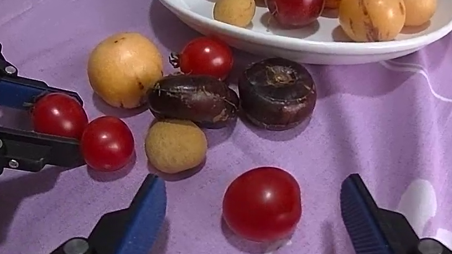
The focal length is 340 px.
Point to a lone tomato. If something is missing from the image, reply "none".
(261, 203)
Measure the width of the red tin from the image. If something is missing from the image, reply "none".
none
